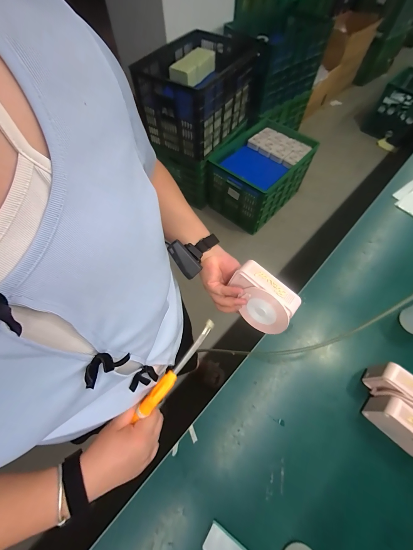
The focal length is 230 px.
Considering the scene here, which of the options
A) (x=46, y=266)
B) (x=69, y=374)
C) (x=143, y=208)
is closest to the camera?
(x=46, y=266)

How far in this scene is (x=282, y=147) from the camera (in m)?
1.555

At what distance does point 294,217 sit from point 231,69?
3.345 ft

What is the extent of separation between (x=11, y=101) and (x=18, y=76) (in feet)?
0.059

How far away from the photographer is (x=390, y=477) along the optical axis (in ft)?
1.526

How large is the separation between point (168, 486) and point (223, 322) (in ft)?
2.988

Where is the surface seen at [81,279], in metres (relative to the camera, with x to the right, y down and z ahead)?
(-0.112, 0.004, 0.206)

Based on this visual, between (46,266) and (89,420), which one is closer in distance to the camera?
(46,266)

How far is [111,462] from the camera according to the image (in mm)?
310

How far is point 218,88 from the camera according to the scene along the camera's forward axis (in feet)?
4.236

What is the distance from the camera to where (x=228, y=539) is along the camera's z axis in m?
0.425

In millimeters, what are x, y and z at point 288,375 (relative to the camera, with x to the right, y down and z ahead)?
(204, 251, 575)

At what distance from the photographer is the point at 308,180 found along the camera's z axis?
185.3cm

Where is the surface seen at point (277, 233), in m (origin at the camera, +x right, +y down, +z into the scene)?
(0.562, -0.327, 1.824)

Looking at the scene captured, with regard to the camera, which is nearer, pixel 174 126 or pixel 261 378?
pixel 261 378

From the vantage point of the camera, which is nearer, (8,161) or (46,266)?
(8,161)

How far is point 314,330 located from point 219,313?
0.778 m

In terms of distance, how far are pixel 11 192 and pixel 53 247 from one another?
1.78 inches

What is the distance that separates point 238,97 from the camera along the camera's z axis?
1428 millimetres

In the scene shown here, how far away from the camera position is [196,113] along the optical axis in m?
1.195

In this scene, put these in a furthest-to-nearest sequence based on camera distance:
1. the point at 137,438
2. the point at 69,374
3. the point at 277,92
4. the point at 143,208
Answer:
the point at 277,92 → the point at 137,438 → the point at 143,208 → the point at 69,374

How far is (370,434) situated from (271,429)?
21.3 centimetres

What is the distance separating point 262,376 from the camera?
57.2 cm
